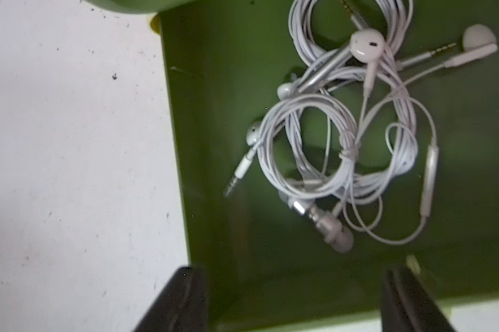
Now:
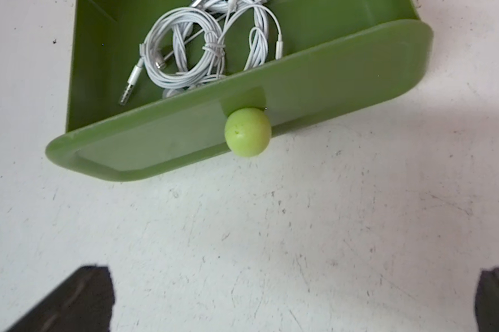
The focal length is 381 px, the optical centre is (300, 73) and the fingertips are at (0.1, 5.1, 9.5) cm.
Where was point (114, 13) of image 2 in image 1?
[197, 67]
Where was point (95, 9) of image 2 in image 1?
[184, 77]
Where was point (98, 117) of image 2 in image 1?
[212, 223]
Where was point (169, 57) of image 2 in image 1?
[283, 144]
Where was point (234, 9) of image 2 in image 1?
[372, 98]
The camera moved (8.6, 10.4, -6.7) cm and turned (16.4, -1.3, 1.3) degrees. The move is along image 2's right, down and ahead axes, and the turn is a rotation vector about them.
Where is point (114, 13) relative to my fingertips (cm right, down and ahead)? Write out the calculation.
Match in image 1: (197, 67)
Lens distortion: small
Without the rotation = (197, 67) rotated by (-16.4, 1.3, -1.3) degrees = (204, 181)
Disparity in y = 181 - 13 = 168 px
Pixels from centre = 181 - 73 = 108 px
Depth = (focal length · move down - pixels from centre · move ahead) / disparity = (381 · 10.4 - 108 · (-6.7)) / 168 = (3962.4 - (-723.6)) / 168 = 4686 / 168 = 27.9 cm
Right of the camera ≈ -13.6 cm
Down from the camera ≈ -4.1 cm
From the fingertips = (right, down, depth) - fingertips = (-13.6, -4.1, 27.9) - (0.1, 5.1, 9.5) = (-13.7, -9.2, 18.4) cm
Between the fingers? no
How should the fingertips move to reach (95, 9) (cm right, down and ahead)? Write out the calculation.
Match in image 1: (184, 77)
Lens distortion: small
Without the rotation = (184, 77) rotated by (-16.4, 1.3, -1.3) degrees = (190, 192)
Disparity in y = 192 - 9 = 183 px
Pixels from centre = 192 - 73 = 119 px
Depth = (focal length · move down - pixels from centre · move ahead) / disparity = (381 · 10.4 - 119 · (-6.7)) / 183 = (3962.4 - (-797.3)) / 183 = 4759.7 / 183 = 26.0 cm
Right of the camera ≈ -14.0 cm
Down from the camera ≈ -4.1 cm
From the fingertips = (right, down, depth) - fingertips = (-14.0, -4.1, 26.0) - (0.1, 5.1, 9.5) = (-14.1, -9.2, 16.5) cm
Between the fingers? no
